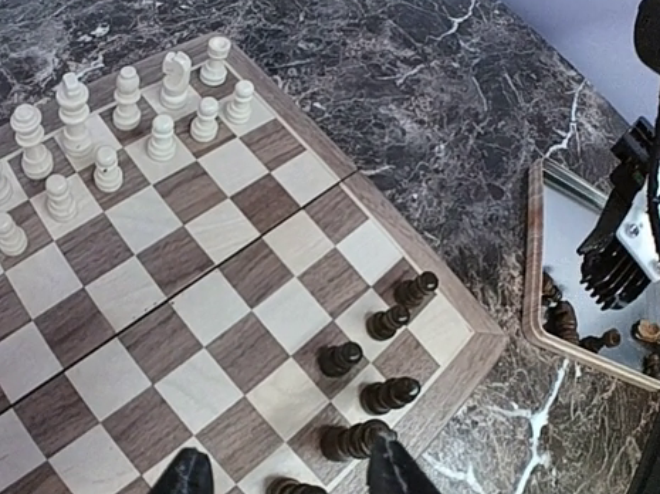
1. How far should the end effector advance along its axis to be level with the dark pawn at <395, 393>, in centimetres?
8.7
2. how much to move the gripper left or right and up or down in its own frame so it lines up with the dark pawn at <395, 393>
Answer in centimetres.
right 4.8 / down 6.9
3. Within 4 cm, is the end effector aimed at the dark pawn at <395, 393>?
No.
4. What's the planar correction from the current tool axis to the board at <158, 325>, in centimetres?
left 6.1 / down 5.4
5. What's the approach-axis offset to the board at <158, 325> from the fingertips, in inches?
4.6
